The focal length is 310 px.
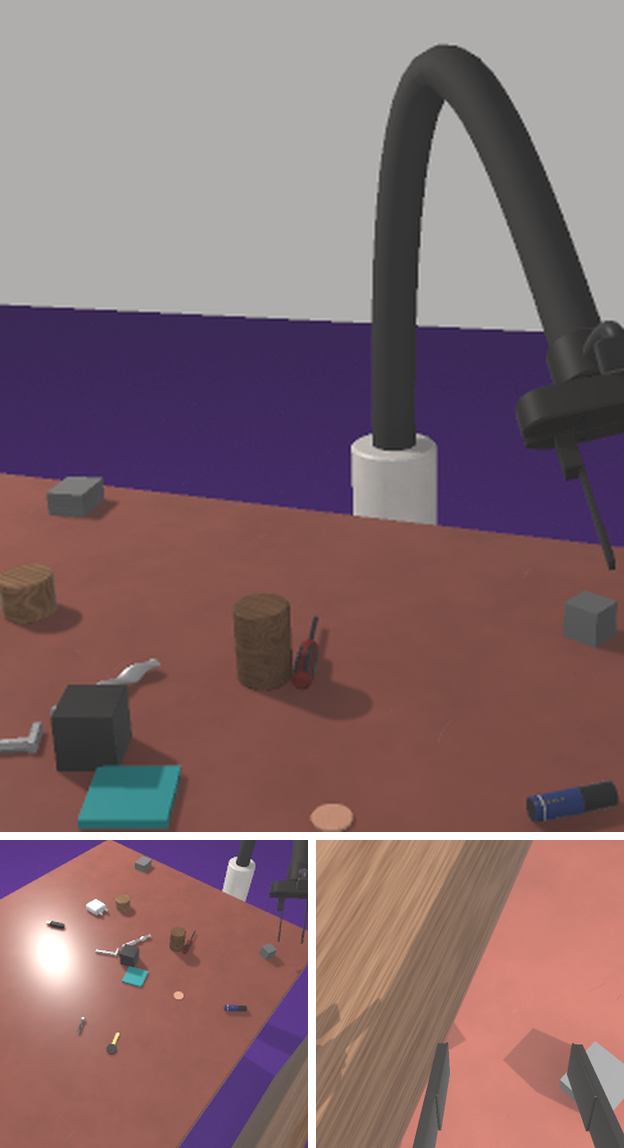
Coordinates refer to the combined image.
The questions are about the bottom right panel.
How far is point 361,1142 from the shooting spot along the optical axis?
372 mm

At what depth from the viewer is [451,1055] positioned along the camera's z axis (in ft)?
0.663

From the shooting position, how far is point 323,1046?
0.913 ft

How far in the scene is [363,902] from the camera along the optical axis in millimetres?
277

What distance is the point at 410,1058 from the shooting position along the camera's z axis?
42.4 cm

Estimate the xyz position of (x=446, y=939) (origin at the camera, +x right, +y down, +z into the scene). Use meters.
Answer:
(-0.031, -0.073, 0.427)

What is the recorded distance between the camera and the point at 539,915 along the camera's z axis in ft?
0.750

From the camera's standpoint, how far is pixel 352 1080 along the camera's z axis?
1.069 feet

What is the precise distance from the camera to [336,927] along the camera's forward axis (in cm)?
25.7

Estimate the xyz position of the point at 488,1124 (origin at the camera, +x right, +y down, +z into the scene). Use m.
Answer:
(0.011, 0.076, 0.180)

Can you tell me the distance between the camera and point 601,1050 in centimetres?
15.5
